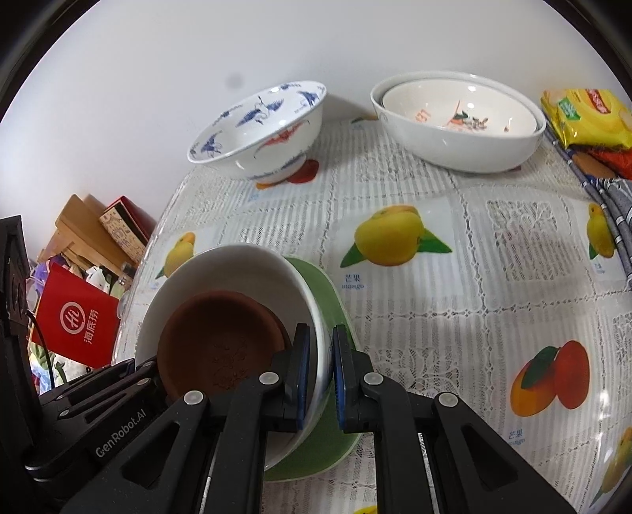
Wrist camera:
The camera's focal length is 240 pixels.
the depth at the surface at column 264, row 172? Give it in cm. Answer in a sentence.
The distance from the camera to the surface at column 264, row 172 is 23.6cm.
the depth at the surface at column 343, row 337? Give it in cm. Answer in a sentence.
The distance from the camera to the surface at column 343, row 337 is 9.8cm.
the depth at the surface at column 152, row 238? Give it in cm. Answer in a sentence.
The distance from the camera to the surface at column 152, row 238 is 32.5cm.
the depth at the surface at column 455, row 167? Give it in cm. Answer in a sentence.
The distance from the camera to the surface at column 455, row 167 is 18.9cm.
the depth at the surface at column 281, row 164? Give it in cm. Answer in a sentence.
The distance from the camera to the surface at column 281, row 164 is 23.4cm.
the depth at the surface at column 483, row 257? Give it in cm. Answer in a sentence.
The distance from the camera to the surface at column 483, row 257 is 16.0cm.
